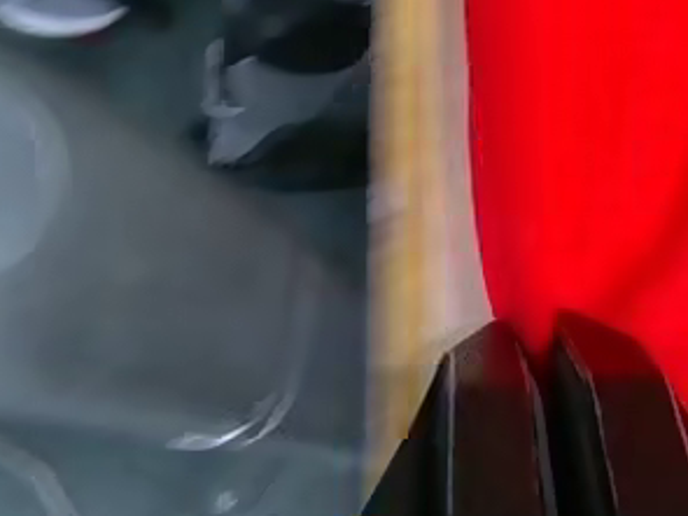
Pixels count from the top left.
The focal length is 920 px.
**Question:** At what distance from the camera does pixel (x=626, y=503) appear? Report lengths in inches.
**Answer:** ~2.5 in

**Question:** State how much farther from the camera pixel (x=637, y=215) is than pixel (x=525, y=512). Report lengths in inches.
**Answer:** ~1.3 in

**Question:** From where this photo was taken, how far away is pixel (x=115, y=314)? Report lengths in inches.
**Answer:** ~11.7 in

**Question:** What depth does the camera see pixel (x=635, y=269) at? Report lengths in inches.
**Answer:** ~3.8 in

